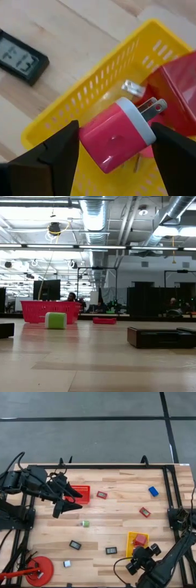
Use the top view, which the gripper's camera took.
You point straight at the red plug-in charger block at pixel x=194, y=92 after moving 5.6 cm right and 1.7 cm up.
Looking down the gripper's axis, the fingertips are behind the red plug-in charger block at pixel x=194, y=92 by 2.1 cm.
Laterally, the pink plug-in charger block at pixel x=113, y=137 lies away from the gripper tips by 0.4 cm left.
